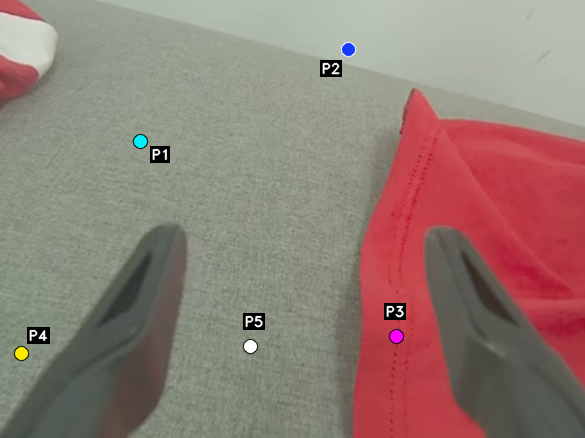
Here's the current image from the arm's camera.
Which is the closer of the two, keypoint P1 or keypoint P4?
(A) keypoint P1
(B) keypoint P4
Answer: (B) keypoint P4
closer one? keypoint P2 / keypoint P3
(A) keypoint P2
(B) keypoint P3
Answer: (B) keypoint P3
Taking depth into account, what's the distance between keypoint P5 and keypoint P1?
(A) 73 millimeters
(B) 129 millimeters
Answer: (B) 129 millimeters
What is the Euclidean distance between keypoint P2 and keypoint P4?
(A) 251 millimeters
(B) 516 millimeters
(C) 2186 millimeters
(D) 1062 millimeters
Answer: (B) 516 millimeters
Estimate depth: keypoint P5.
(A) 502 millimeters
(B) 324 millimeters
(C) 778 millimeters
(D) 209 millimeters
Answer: (D) 209 millimeters
